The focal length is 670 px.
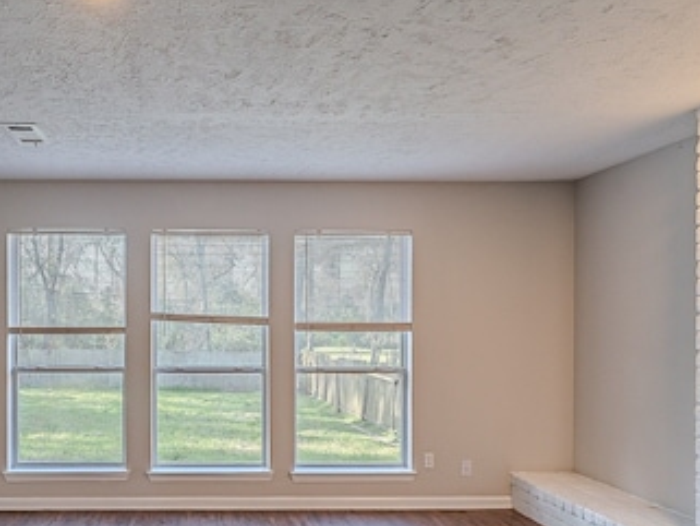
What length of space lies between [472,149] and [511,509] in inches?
106

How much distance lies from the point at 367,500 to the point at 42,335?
2.78 metres

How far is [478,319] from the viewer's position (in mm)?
5354

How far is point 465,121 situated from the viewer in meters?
3.82

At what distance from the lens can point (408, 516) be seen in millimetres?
4950

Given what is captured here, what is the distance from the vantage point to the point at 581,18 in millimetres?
2610

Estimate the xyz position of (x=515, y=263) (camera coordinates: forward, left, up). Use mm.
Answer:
(5439, -1215, -16)

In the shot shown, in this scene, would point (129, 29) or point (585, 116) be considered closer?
point (129, 29)

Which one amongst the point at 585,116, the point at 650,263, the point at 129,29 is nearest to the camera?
the point at 129,29

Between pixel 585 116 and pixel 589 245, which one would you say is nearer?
pixel 585 116

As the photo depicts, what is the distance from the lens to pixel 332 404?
16.9 feet

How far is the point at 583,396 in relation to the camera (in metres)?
5.35

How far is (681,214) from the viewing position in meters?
4.41

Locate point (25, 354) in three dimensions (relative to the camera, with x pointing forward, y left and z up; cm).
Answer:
(467, 246, -69)

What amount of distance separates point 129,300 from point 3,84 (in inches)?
90.1

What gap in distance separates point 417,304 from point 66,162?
9.12 ft

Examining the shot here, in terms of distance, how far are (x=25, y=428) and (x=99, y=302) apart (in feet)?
3.69

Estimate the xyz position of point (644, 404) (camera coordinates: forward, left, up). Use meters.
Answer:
(4.68, -1.84, -0.93)

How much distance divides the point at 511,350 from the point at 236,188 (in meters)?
2.44

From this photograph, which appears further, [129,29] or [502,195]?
[502,195]

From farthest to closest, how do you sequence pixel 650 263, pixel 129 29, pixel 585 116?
1. pixel 650 263
2. pixel 585 116
3. pixel 129 29

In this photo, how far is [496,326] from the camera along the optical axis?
538 centimetres

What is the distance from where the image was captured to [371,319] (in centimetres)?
523
